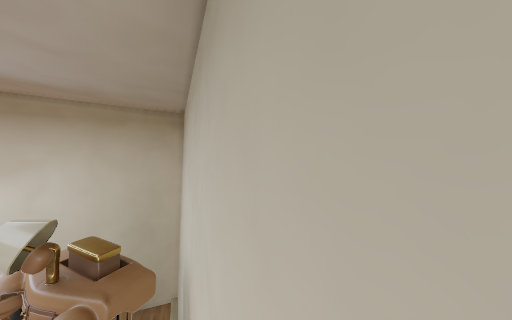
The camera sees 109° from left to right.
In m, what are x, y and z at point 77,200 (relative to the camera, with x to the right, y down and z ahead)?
(-1.985, 0.450, 2.048)

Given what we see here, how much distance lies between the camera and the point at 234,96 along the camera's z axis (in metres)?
0.25

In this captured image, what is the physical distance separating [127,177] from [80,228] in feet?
2.36

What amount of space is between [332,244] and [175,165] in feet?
8.45

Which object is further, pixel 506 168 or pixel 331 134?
pixel 331 134

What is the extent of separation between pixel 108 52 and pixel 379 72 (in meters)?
1.24

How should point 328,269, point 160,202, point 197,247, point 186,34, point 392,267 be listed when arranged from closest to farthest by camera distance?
point 392,267
point 328,269
point 197,247
point 186,34
point 160,202

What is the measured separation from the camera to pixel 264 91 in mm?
163

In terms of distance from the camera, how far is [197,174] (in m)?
0.66

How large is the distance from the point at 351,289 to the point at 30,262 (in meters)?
1.14

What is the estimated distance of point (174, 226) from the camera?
2.46m

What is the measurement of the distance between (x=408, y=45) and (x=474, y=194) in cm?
4.9

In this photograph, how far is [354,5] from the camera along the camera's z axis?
81 mm

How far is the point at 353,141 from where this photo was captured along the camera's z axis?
0.08 meters

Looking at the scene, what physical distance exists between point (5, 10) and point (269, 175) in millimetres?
1159

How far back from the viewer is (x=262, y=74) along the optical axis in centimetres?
16.8

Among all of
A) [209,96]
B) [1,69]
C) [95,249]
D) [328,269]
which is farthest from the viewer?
[1,69]

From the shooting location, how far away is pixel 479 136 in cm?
4.6

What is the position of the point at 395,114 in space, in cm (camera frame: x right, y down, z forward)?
(4.8, -1.6, 6.4)

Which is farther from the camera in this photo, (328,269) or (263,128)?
(263,128)

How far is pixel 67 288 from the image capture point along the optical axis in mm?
735

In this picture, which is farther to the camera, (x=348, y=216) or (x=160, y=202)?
(x=160, y=202)

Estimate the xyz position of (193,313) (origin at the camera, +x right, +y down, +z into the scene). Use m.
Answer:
(-0.214, 0.526, 0.630)
